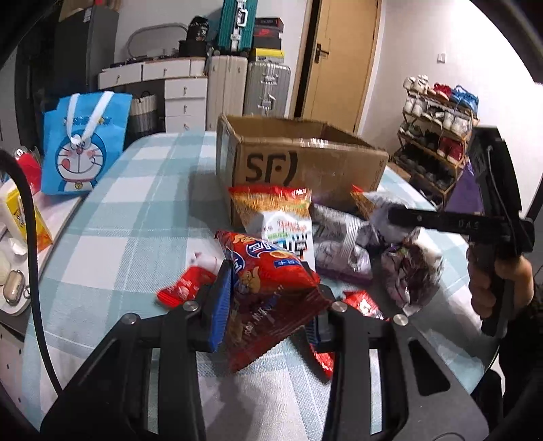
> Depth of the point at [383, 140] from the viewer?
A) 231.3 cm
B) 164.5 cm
A
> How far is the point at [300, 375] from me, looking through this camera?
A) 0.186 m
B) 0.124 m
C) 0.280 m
B
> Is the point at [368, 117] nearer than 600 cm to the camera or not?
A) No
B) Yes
B
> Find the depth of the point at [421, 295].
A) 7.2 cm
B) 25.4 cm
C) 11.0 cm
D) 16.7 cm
D
